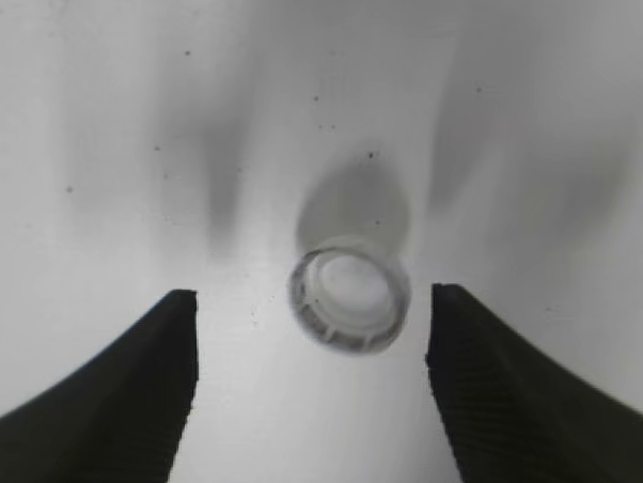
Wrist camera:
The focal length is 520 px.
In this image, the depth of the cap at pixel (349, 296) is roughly 14.4 cm.
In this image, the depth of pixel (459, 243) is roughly 13.8 cm.
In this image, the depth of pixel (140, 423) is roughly 8.7 cm.
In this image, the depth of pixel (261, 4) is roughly 11.3 cm.
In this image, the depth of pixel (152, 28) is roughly 11.5 cm.
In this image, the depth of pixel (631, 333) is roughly 15.1 cm.
